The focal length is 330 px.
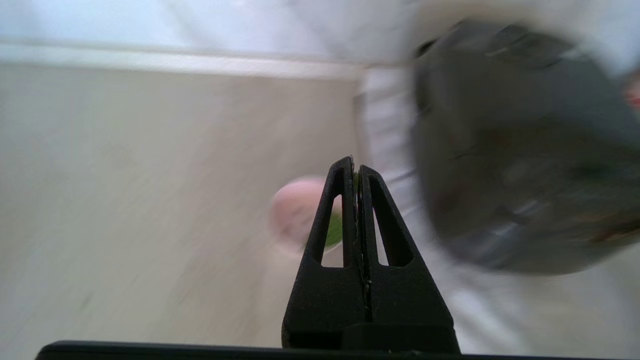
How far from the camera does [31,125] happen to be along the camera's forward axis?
0.60m

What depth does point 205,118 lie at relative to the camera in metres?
0.64

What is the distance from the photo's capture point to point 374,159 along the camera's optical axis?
1.927 ft

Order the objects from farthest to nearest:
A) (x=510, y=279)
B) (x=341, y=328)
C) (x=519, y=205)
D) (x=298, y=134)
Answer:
(x=298, y=134)
(x=510, y=279)
(x=519, y=205)
(x=341, y=328)

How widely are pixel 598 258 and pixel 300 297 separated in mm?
445

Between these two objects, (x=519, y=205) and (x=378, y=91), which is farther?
(x=378, y=91)

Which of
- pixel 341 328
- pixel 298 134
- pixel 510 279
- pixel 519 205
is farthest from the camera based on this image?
pixel 298 134

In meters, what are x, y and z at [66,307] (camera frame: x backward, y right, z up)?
(-0.404, -0.318, -0.156)

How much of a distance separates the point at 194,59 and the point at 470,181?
24.77 inches

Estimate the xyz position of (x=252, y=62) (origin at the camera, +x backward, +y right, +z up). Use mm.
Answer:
(-720, -151, 268)

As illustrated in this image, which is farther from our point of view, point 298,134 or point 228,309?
point 298,134

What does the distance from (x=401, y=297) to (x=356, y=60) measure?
0.71m

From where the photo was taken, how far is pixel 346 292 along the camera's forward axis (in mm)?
80

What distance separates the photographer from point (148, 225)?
483mm

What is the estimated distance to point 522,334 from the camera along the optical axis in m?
0.41

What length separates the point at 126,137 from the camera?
0.60 metres

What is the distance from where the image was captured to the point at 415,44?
688 mm

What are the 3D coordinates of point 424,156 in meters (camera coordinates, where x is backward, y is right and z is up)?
(-0.459, 0.147, 0.038)

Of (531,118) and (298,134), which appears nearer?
(531,118)

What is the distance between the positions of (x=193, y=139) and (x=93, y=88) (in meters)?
0.28

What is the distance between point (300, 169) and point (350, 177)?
46.0 centimetres

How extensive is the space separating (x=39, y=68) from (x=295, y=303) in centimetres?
93.3

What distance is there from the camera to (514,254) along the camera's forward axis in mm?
389
